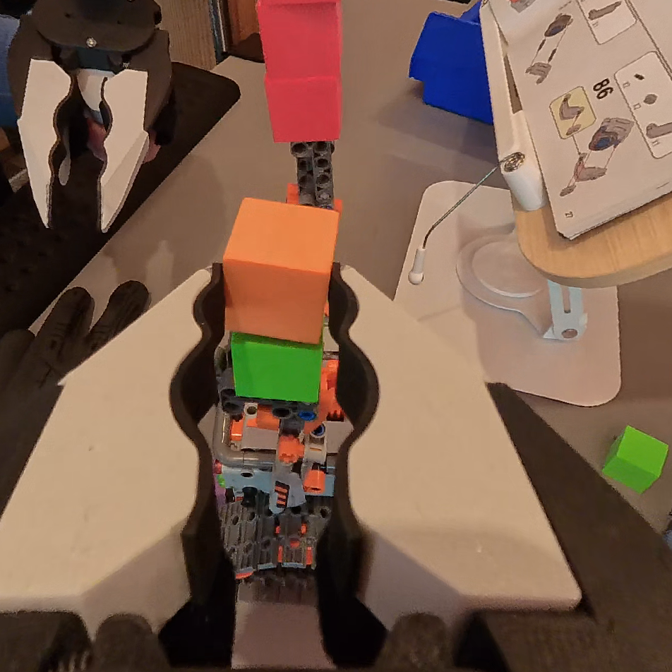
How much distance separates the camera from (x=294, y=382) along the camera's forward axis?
0.534 feet

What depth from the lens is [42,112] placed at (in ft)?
1.02

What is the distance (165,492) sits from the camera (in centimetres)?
7.3

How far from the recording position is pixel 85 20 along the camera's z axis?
325 millimetres

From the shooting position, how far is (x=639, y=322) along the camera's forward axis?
470 mm

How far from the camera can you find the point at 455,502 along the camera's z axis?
3.00 inches
